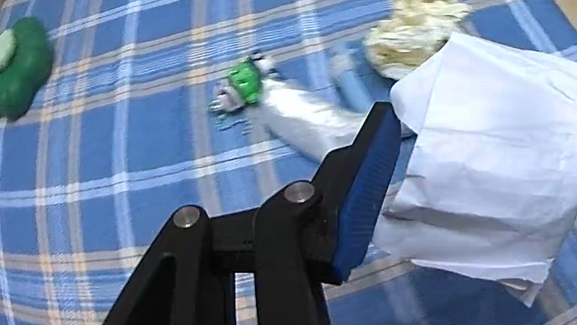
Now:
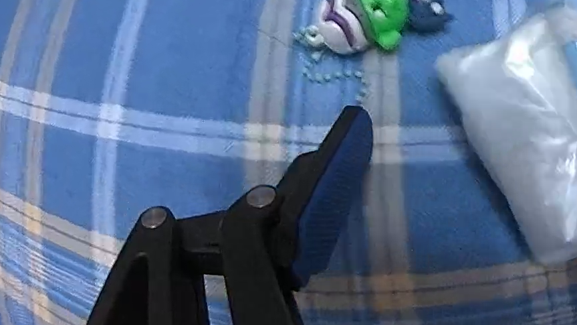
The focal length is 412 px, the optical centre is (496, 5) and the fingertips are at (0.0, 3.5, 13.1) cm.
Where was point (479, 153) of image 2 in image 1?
[298, 149]
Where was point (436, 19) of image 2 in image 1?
[275, 81]
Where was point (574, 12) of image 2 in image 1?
[341, 56]
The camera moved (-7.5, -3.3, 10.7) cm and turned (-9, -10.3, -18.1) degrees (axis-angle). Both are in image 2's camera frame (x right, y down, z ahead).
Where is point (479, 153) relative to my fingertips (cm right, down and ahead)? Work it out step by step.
Match in image 1: (298, 149)
Lens distortion: large, but it mostly cancels out here
With the camera's turn undone = (298, 149) rotated by (9, 10.3, 18.1) degrees = (365, 23)
Disparity in y = 23 - 153 = -130 px
Pixels from centre = 23 - 5 = 18 px
Depth = (focal length * move down - pixels from centre * move ahead) / disparity = (412 * (-3.3) - 18 * 10.7) / (-130) = (-1359.6 - 192.6) / (-130) = -1552.2 / (-130) = 11.9 cm
Right of the camera ~ -0.5 cm
Down from the camera ~ 4.5 cm
Offset = (right, down, depth) - fingertips = (-0.5, 4.5, 11.9) - (0.0, 3.5, 13.1) = (-0.5, 1.0, -1.2) cm
Between the fingers? yes
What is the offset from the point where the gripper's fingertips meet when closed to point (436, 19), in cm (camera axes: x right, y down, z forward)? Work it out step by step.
Match in image 1: (275, 81)
Lens distortion: too large to triangulate
Estimated depth ~ 13.7 cm
Right of the camera = (x - centre x) * depth / focal length = (436 - 496) * 13.7 / 412 = -2.0 cm
Down from the camera = (y - centre y) * depth / focal length = (19 - 5) * 13.7 / 412 = 0.5 cm
Offset = (right, down, depth) - fingertips = (-2.0, 0.5, 13.7) - (0.0, 3.5, 13.1) = (-2.0, -3.0, 0.6) cm
Between the fingers? no
